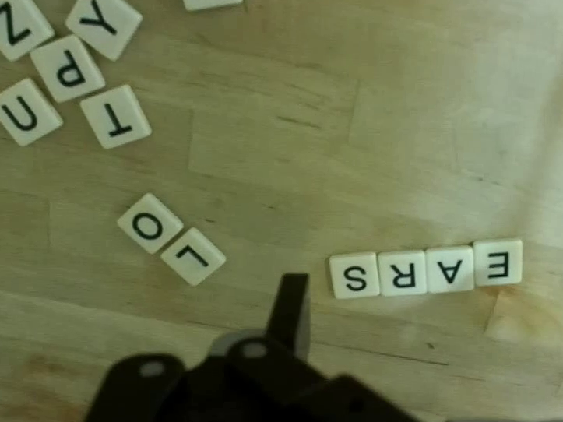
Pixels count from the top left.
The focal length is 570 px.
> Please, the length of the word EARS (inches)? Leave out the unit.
3.0
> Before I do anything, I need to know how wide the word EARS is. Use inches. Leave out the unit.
0.7
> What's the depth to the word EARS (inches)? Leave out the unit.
8.9
